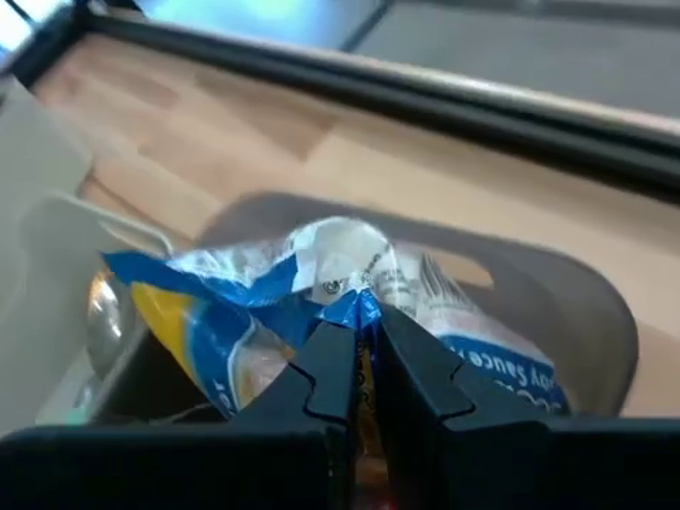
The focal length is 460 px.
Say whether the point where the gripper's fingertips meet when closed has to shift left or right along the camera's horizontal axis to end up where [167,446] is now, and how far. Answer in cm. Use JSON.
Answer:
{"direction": "left", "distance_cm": 2.0}

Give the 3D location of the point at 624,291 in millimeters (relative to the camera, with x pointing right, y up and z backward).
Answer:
(111, -14, -182)

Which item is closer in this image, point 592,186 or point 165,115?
point 592,186

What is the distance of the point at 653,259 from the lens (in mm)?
183

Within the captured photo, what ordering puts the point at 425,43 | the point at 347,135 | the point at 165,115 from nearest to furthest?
the point at 347,135
the point at 165,115
the point at 425,43

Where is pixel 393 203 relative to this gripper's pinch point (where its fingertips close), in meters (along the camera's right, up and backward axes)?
(0.021, 0.046, -0.138)

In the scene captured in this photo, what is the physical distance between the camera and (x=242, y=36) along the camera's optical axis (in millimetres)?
383

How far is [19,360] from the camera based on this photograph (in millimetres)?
254

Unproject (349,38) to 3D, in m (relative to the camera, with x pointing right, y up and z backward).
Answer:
(0.034, 0.826, -1.756)

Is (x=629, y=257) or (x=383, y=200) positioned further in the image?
(x=383, y=200)

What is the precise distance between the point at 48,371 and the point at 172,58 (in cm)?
30.8

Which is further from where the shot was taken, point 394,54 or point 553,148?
point 394,54

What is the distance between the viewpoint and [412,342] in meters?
0.083

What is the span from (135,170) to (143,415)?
25.5 cm

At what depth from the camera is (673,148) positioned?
0.618 feet

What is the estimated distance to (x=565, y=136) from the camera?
21.2 cm

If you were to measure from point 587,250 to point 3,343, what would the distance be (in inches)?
11.70

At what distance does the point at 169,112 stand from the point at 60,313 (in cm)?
19.8

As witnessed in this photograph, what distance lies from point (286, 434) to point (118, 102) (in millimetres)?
479

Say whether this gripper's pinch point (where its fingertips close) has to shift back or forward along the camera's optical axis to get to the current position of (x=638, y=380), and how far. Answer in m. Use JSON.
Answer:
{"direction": "forward", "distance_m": 0.056}

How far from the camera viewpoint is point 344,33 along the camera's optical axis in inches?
70.48

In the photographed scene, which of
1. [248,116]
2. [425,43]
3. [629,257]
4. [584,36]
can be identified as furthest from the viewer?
[425,43]

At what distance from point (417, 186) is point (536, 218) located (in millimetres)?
63

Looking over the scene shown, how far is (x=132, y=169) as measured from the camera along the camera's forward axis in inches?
14.47

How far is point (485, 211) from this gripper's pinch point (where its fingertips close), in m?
0.135

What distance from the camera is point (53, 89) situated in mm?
519

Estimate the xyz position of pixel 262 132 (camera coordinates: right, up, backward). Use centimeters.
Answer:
(-5.4, 8.6, -32.2)
